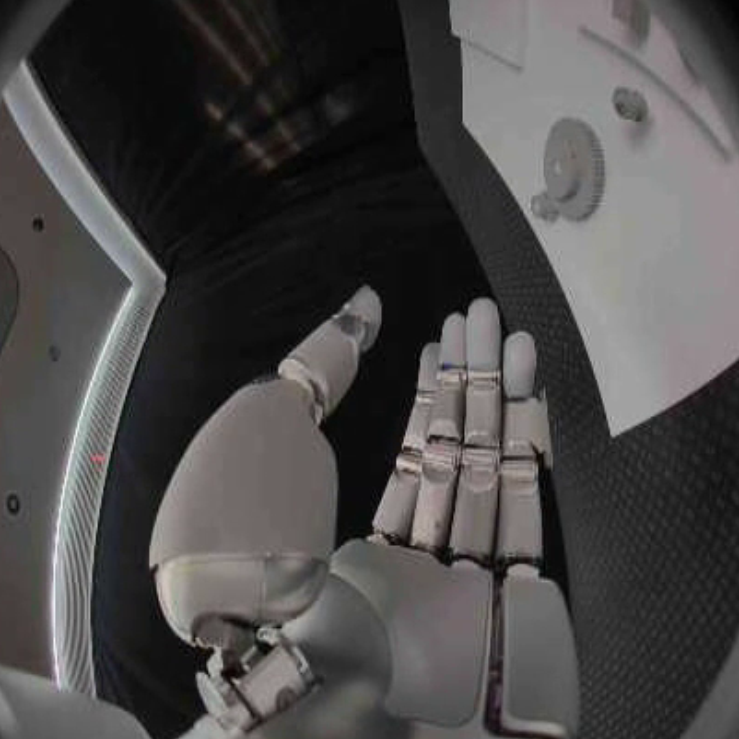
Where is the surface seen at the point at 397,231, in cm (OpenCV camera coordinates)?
(11.3, -44.9, 96.4)

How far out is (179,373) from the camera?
1.12m

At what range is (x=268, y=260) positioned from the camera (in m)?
1.15

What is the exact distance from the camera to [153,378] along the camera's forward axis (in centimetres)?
120.6

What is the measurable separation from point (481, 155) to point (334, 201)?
1.01 m

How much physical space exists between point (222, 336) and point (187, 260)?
911 millimetres

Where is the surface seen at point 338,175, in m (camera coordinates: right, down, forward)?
(-0.153, -0.798, 1.152)

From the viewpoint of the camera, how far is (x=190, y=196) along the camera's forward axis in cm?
121.6

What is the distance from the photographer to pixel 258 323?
102.7 cm

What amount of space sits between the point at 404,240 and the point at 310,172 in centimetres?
73.1

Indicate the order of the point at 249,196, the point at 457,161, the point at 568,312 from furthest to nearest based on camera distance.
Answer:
1. the point at 249,196
2. the point at 457,161
3. the point at 568,312

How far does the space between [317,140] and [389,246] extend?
697mm

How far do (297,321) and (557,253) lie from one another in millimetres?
896

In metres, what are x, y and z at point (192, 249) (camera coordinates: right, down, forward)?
(-1.293, -0.740, 1.513)

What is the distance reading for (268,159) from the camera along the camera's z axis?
1159 millimetres

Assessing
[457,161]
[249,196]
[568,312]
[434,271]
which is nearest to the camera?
[568,312]

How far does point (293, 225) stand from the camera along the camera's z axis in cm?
117.1

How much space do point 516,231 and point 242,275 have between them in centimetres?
128.0

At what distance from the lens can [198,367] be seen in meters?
1.08

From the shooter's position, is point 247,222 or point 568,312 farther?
point 247,222

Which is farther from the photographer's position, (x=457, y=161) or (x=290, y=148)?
(x=290, y=148)

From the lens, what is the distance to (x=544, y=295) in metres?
0.22

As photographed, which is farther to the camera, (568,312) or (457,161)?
(457,161)
